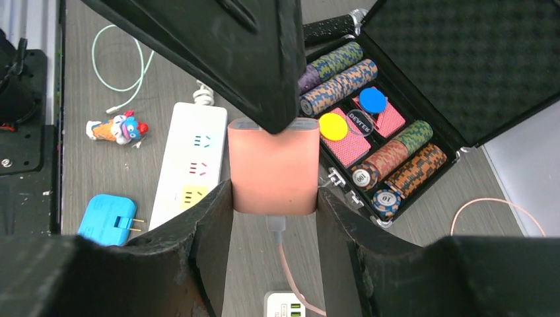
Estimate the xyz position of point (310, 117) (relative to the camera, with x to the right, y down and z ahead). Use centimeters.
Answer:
(4.8, -6.9, 47.1)

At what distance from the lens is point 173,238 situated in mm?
79

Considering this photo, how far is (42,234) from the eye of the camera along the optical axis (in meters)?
0.359

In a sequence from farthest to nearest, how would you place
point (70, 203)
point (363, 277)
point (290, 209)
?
point (70, 203), point (290, 209), point (363, 277)

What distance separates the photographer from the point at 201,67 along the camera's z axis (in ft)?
0.295

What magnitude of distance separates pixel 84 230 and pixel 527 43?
2.112ft

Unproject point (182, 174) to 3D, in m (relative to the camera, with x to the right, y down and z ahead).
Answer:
(-0.136, 0.021, 0.391)

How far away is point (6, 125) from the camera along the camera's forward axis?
38.4cm

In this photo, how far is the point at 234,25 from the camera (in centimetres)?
8.7

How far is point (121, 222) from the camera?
37.0 centimetres

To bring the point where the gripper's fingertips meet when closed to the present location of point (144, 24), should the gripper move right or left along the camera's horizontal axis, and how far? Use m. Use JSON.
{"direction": "left", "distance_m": 0.036}

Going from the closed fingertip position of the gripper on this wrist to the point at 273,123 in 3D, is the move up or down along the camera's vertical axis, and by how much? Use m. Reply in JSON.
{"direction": "up", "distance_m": 0.030}

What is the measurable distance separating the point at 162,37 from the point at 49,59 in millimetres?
504

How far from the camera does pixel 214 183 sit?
394 millimetres

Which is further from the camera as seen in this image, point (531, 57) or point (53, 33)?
point (53, 33)

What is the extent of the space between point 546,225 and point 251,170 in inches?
23.07

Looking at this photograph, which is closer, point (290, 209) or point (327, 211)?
point (327, 211)

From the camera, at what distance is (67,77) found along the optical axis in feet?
1.447

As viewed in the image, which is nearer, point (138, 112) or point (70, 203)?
point (70, 203)

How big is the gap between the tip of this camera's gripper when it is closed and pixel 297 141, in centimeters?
3.6

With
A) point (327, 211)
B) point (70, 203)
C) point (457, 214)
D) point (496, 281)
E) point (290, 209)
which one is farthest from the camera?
point (457, 214)

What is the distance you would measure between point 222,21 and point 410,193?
42.8cm

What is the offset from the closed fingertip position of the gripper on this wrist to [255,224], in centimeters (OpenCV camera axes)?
(-3.4, 7.8, 26.5)

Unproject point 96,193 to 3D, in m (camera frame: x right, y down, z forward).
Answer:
(-0.255, 0.047, 0.390)

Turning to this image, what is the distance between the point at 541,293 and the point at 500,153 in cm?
63.4

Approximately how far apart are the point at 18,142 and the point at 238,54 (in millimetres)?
453

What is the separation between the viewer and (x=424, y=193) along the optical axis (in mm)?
483
